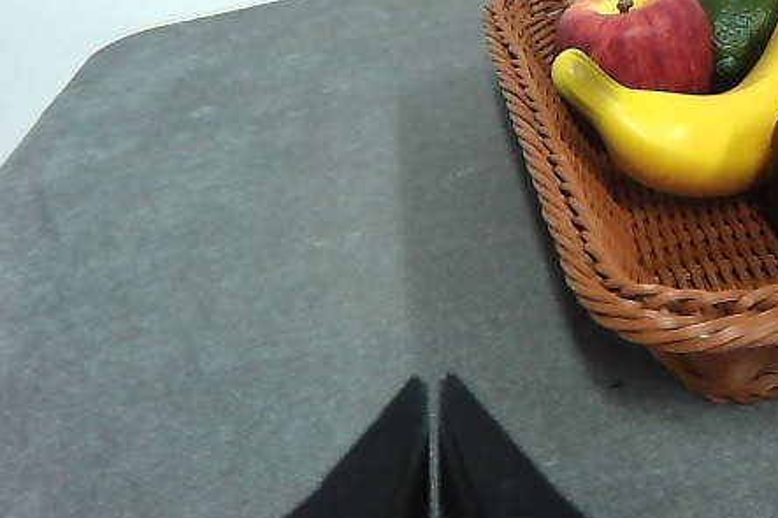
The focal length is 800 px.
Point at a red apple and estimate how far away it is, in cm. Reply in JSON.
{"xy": [641, 23], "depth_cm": 33.2}
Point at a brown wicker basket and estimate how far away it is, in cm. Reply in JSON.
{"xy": [727, 302], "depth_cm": 20.6}
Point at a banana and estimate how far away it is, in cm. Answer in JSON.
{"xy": [685, 144], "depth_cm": 29.5}
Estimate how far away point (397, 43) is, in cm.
57.6
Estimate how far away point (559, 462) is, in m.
0.250
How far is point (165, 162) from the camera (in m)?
0.484
